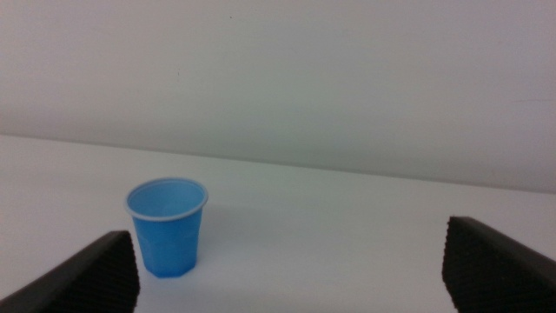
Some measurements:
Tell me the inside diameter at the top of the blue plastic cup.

6.4 cm

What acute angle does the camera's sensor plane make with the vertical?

25°

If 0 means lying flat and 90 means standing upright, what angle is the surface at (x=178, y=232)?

83°

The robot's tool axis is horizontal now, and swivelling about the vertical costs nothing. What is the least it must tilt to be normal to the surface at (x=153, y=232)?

8°

